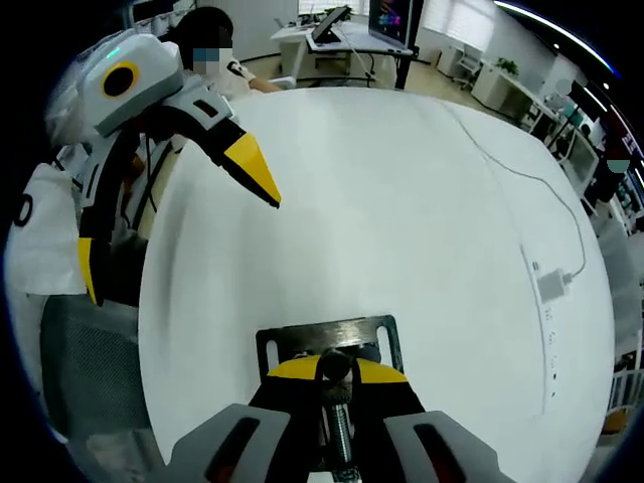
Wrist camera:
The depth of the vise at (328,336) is 15.3cm.
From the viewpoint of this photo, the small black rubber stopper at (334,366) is 10.7cm away.
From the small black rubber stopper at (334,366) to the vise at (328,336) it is 4.7cm.
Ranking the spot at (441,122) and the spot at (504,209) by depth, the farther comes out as the spot at (441,122).
